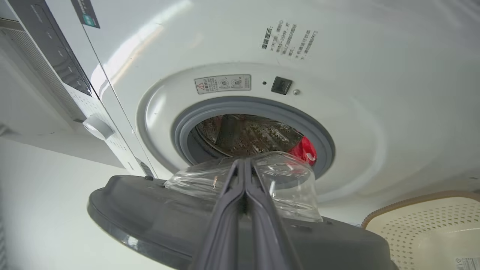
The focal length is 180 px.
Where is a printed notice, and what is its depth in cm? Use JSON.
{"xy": [225, 83], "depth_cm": 25.7}
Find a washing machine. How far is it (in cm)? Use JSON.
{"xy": [347, 73], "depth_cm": 19.4}
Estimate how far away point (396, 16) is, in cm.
14.6
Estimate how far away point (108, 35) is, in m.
0.206
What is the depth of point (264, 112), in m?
0.285
